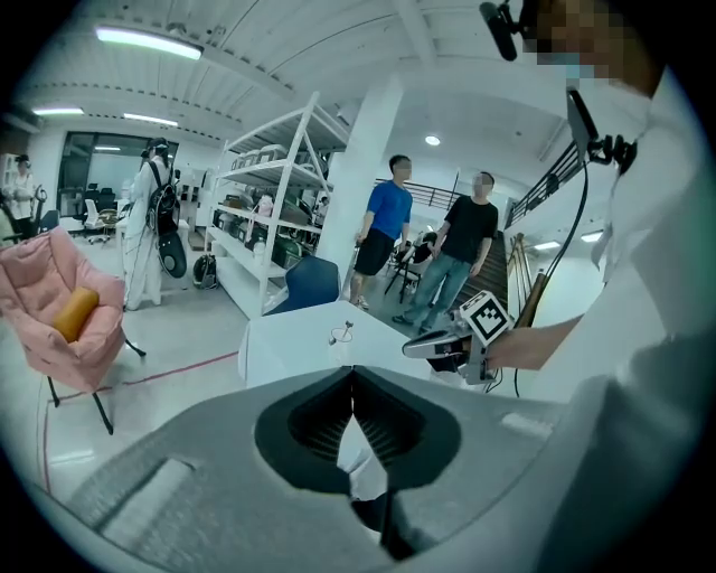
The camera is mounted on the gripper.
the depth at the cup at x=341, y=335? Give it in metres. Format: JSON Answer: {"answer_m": 0.58}
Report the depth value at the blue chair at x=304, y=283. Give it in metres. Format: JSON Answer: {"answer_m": 1.27}
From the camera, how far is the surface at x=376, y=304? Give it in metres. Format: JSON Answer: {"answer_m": 2.33}
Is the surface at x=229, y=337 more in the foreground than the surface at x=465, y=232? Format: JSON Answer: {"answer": true}
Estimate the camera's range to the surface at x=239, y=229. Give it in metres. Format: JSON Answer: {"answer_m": 1.79}
